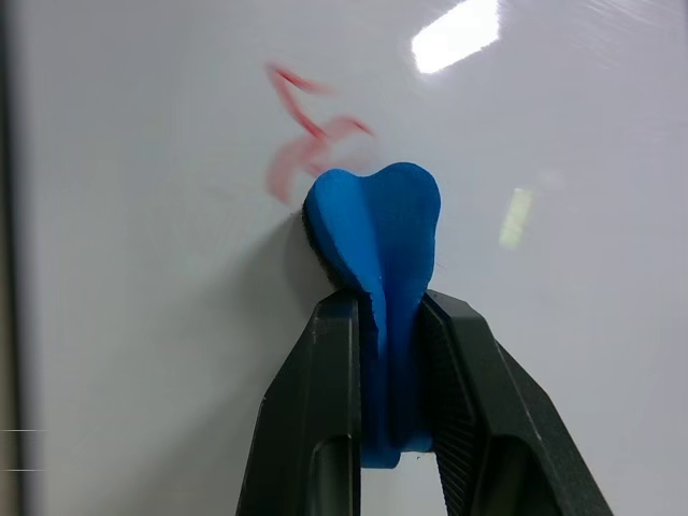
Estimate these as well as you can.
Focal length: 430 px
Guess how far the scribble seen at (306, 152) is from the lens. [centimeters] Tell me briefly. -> I'd estimate 11.3 centimeters.
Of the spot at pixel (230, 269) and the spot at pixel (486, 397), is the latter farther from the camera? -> No.
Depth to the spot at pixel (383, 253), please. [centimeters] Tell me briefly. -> The depth is 9.6 centimeters.
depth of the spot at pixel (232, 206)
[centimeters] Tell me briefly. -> About 10.7 centimeters from the camera.
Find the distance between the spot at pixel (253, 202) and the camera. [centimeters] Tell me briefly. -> It's roughly 10.8 centimeters from the lens.
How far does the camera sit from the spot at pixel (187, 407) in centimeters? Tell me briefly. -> Estimated at 10.0 centimeters.
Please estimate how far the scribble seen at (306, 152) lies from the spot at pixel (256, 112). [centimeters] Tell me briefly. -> Approximately 1.7 centimeters.
